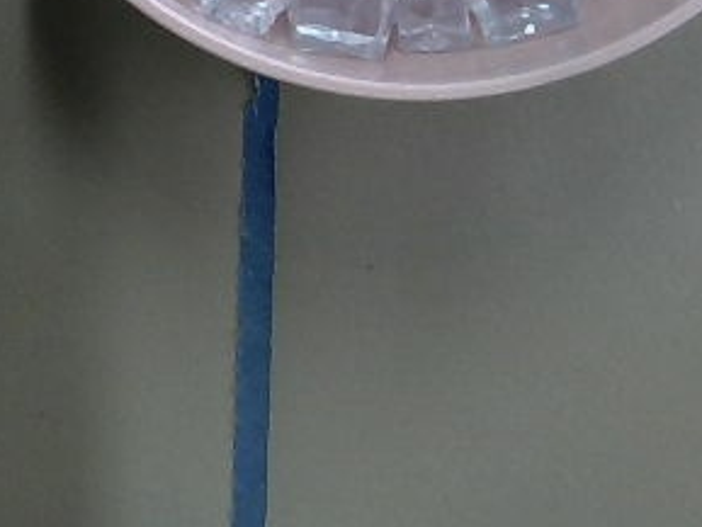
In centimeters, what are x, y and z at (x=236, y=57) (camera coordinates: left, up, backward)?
(2.5, 4.5, -24.3)

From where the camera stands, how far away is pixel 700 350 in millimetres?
350

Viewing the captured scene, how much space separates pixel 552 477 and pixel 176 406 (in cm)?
11.4

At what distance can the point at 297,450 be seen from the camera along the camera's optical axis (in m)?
0.341

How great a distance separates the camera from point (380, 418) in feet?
1.124

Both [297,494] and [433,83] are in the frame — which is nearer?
[433,83]

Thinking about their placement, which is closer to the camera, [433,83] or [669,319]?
[433,83]

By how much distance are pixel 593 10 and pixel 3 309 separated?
0.187m

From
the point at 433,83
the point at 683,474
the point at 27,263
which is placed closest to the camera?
the point at 433,83

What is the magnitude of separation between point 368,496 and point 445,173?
0.099 meters

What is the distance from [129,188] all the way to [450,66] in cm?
11.4

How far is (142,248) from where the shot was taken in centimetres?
33.0

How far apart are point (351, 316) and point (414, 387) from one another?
0.028 meters

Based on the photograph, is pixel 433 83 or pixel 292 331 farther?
pixel 292 331

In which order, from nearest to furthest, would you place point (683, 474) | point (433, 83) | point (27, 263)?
point (433, 83)
point (27, 263)
point (683, 474)

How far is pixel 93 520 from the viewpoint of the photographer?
1.108 ft

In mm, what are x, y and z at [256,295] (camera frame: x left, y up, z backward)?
(28, -9, -335)

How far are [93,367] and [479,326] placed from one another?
0.379 feet

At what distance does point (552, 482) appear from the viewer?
0.349 m

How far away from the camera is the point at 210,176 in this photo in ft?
1.082

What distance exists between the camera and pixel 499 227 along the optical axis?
34.0 cm

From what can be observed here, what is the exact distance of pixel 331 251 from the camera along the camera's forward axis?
0.336 metres

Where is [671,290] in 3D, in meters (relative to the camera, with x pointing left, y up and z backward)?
(-0.095, -0.007, -0.347)
